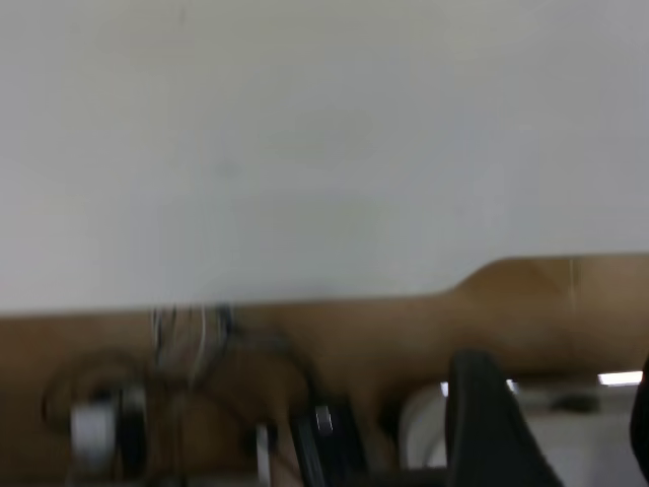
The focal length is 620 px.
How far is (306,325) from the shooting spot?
86.6 centimetres

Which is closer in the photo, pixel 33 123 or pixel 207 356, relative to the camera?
pixel 33 123

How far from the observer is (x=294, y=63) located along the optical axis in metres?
0.465

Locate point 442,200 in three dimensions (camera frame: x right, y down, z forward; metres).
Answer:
(0.082, -0.038, 0.460)

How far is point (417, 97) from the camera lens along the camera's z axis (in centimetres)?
46.4

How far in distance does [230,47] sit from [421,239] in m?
0.202

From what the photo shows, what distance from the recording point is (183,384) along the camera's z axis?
868 mm

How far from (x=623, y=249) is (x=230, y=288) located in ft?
0.947

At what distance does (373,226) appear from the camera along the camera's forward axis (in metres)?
0.460

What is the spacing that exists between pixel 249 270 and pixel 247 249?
16mm

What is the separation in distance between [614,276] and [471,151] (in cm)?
51.7

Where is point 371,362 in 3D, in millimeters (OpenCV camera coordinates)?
(56, 156, 866)

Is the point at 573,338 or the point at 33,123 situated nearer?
the point at 33,123

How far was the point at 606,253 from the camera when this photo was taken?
458 mm

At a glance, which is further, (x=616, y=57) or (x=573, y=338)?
(x=573, y=338)

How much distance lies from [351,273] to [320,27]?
0.607 feet

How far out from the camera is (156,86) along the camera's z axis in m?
0.465

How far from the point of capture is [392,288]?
458 mm

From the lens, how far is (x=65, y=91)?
464 mm

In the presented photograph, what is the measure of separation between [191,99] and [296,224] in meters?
0.122

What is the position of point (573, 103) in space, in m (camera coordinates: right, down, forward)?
(0.179, -0.109, 0.463)
